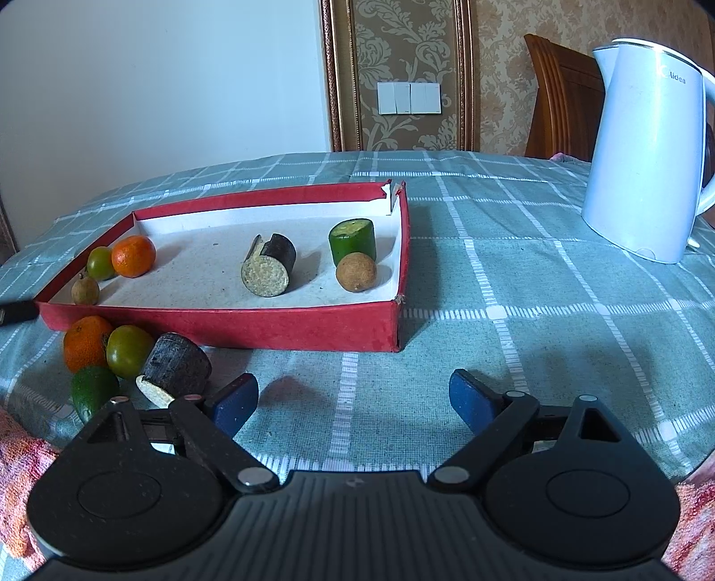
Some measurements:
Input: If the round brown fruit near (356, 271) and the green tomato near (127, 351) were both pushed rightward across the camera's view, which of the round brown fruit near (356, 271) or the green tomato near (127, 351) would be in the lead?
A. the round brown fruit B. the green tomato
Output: A.
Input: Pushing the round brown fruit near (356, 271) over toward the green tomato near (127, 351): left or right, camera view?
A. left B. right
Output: A.
